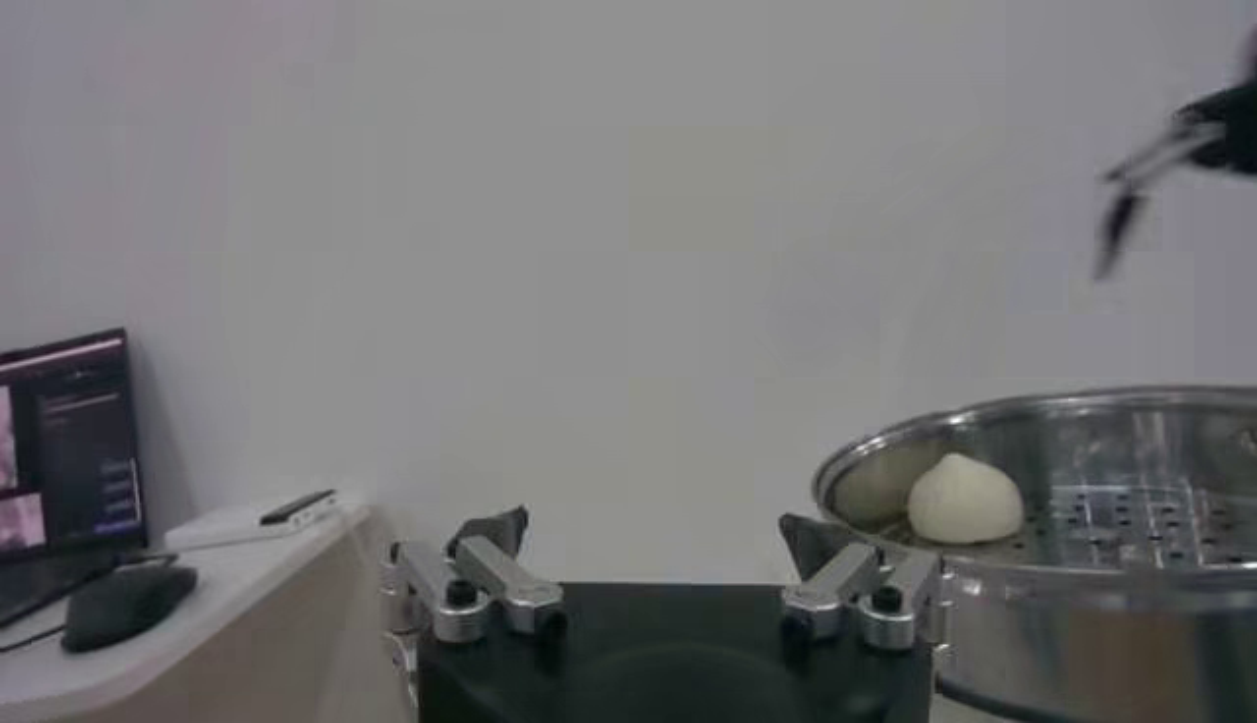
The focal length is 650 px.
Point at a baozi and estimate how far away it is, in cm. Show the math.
Location: (961, 498)
Edge pixels: (965, 456), (965, 543)
Size in the image = 543 - 456 = 87 px
True size ~ 6.2 cm
Distance = focal length * true size / size in the image = 650 * 6.2 / 87 = 46.3 cm
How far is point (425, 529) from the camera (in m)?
0.748
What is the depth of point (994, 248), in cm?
65.0
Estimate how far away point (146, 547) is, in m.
0.735
